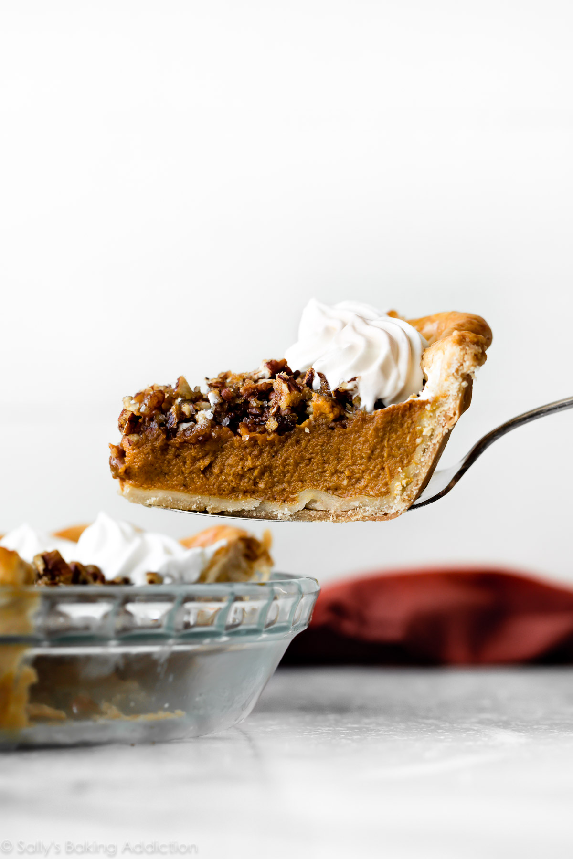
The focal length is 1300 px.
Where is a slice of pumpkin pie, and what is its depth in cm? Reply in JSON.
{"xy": [308, 421], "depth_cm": 40.1}
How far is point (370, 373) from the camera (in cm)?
39.9
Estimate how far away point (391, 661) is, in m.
0.518
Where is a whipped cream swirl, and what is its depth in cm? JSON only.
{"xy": [360, 351], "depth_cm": 40.2}
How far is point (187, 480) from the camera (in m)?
0.408
